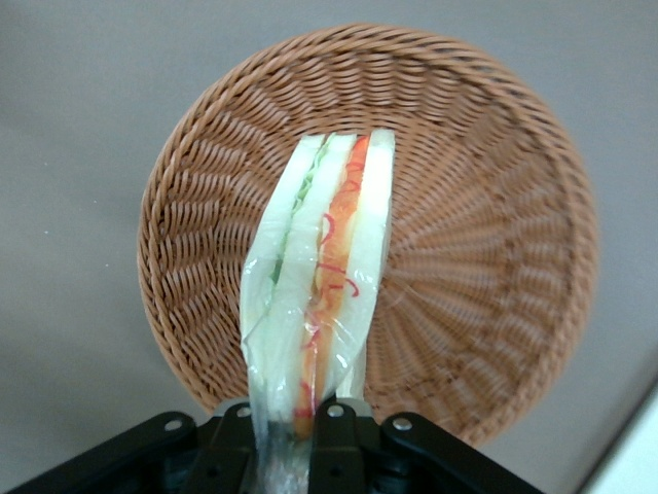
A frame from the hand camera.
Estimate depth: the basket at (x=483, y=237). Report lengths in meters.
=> about 0.285 meters
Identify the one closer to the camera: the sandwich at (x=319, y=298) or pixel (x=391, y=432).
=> pixel (x=391, y=432)
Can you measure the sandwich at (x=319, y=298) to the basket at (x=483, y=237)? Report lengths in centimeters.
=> about 18.4 centimeters
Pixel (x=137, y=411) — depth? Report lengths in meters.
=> about 0.336 meters
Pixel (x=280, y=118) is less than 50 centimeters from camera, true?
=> yes
